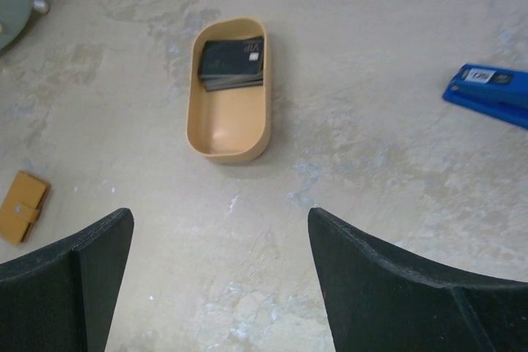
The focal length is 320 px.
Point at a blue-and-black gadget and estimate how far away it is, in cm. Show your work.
Location: (489, 92)
Edges: (484, 113), (500, 68)
Span in the image = √((500 - 484)² + (113 - 68)²) = 48 px
Real span ≈ 4.6 cm
Depth = focal length × real span / span in the image = 320 × 4.6 / 48 = 30.7 cm
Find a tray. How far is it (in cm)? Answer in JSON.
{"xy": [229, 121], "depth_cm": 42.7}
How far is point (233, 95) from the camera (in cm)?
43.3
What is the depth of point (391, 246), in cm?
9.8
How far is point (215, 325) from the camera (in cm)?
37.7
